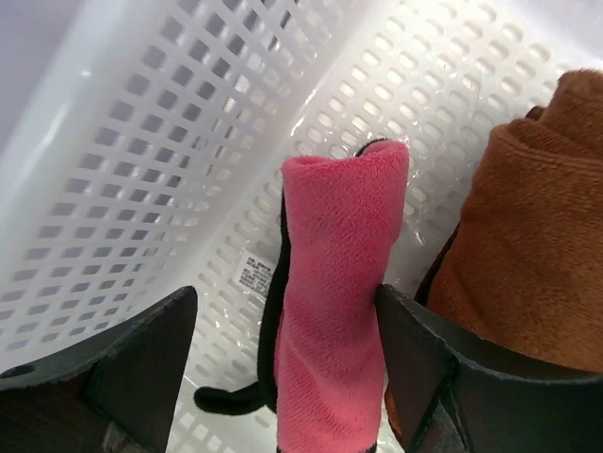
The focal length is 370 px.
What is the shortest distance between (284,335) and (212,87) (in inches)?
4.26

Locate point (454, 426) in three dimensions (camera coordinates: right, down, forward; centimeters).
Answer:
(3.1, 4.1, 7.5)

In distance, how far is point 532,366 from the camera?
0.071 m

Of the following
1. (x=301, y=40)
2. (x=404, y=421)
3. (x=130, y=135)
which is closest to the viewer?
(x=404, y=421)

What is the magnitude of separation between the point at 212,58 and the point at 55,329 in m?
0.144

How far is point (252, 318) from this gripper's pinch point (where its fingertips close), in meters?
0.078

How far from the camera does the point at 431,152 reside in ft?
0.619

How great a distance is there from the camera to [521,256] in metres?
0.117

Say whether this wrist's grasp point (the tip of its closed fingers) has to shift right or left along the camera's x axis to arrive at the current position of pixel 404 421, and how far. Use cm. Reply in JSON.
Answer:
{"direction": "right", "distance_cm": 3.8}

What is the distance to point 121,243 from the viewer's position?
0.166 m

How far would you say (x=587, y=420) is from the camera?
45mm

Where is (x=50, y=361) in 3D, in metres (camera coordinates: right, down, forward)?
(-0.054, 0.028, 0.076)

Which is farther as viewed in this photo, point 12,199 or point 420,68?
point 420,68

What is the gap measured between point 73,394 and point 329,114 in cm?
16.8

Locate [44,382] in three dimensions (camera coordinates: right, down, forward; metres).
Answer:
(-0.043, 0.025, 0.060)

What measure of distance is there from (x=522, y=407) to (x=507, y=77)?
0.175 metres

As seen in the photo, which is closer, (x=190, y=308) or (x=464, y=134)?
(x=190, y=308)

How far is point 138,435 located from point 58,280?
0.091 metres

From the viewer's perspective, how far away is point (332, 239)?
135 millimetres

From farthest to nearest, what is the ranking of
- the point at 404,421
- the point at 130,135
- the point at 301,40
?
the point at 301,40 → the point at 130,135 → the point at 404,421

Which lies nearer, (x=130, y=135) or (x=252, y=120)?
(x=130, y=135)

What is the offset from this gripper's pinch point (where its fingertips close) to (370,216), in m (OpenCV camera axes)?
(0.031, -0.029, -0.015)

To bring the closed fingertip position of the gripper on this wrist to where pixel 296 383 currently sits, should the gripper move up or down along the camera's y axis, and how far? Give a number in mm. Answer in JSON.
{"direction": "down", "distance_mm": 41}

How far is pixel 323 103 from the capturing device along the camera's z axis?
7.72 inches

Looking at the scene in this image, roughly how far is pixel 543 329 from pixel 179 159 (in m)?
0.150

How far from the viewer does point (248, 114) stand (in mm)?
176

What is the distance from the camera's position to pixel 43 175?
115 millimetres
